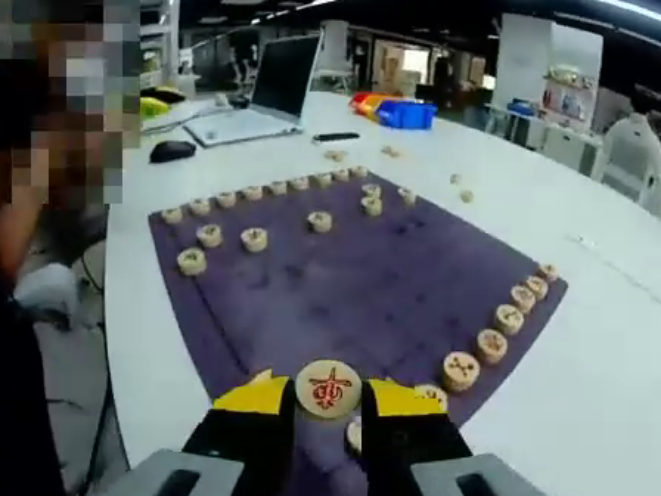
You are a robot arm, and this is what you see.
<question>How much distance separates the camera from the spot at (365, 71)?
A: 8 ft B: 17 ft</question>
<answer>B: 17 ft</answer>
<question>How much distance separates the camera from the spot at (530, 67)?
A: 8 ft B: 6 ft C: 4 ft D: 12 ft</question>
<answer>D: 12 ft</answer>
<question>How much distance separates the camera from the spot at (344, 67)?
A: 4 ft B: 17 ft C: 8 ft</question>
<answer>B: 17 ft</answer>
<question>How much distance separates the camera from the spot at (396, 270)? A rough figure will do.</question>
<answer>1 ft</answer>
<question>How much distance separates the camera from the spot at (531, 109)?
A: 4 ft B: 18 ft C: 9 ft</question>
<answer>C: 9 ft</answer>
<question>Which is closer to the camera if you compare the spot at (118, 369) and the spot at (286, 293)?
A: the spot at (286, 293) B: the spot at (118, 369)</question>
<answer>B: the spot at (118, 369)</answer>
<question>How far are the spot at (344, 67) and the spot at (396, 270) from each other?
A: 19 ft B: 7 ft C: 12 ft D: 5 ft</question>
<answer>A: 19 ft</answer>
